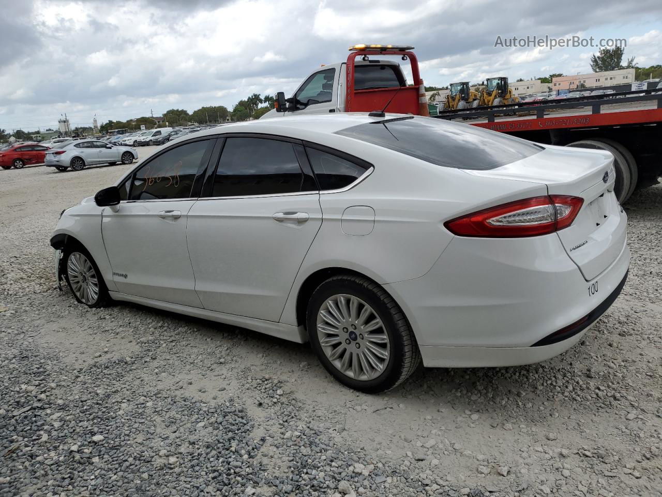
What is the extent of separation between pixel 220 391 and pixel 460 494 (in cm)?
165

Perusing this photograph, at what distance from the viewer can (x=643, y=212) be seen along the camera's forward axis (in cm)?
753

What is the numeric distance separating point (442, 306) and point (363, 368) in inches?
27.8

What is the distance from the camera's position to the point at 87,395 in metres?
3.53

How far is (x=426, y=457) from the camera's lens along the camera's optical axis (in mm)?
2684

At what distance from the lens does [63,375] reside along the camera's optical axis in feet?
12.6

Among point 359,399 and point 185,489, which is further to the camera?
point 359,399

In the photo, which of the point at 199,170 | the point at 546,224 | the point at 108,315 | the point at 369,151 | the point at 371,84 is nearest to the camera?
the point at 546,224

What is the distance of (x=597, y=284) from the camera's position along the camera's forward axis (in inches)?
111

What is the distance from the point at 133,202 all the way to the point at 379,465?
2919 mm

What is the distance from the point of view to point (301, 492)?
2.51 meters

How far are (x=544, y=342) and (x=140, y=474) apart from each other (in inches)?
80.7

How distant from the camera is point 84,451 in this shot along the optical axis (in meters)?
2.92

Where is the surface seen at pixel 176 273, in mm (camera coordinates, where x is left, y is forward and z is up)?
(1140, 4090, -181)

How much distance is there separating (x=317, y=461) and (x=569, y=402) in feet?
4.66

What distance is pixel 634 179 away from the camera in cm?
707

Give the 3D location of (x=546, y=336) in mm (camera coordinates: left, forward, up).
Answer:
(-1017, 2609, -413)

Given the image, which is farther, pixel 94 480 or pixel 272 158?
pixel 272 158

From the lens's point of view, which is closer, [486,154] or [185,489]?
[185,489]

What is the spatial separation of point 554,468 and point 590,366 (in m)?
1.07

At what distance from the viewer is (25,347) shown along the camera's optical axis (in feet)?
14.5

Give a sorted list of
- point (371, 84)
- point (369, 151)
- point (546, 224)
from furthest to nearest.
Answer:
point (371, 84) → point (369, 151) → point (546, 224)

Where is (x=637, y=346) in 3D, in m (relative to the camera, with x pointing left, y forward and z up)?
(-1.99, 3.59, -0.63)
